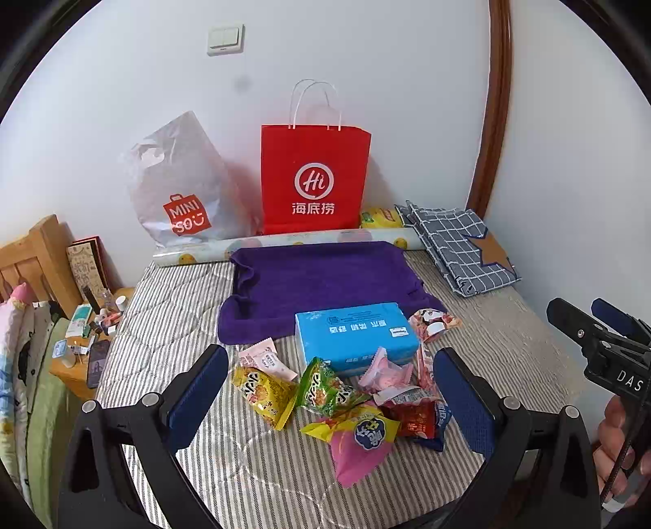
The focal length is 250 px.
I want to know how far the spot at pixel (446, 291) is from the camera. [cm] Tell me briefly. Roughly 50.1 centimeters.
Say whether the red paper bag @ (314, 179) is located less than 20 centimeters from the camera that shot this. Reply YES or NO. NO
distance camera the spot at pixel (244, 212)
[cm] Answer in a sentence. That's 53.3 centimeters.
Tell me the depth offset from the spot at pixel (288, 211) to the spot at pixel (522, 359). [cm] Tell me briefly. Something like -19.6 centimeters.
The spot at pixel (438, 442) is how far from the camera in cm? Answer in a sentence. It's about 23.9 centimeters away.
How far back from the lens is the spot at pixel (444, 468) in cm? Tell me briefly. 21.7 centimeters, roughly.
